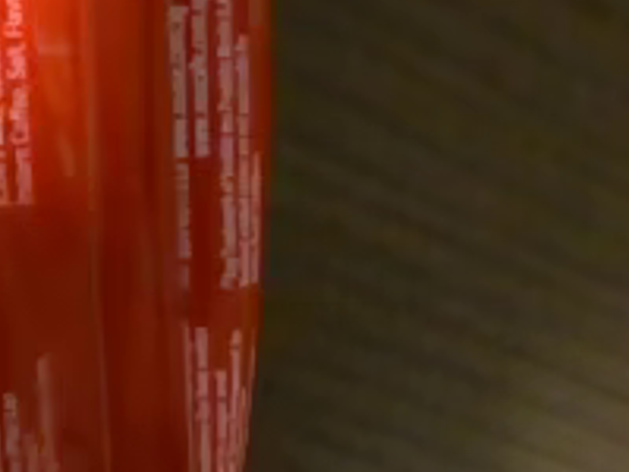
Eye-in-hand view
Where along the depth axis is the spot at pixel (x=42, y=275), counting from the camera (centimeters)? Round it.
7

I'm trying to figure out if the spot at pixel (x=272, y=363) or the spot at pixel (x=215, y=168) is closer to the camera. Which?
spot at pixel (x=215, y=168)

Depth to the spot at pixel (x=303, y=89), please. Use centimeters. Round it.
9

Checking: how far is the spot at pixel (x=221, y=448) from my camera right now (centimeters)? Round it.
8

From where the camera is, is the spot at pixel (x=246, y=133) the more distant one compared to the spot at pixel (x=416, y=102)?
No

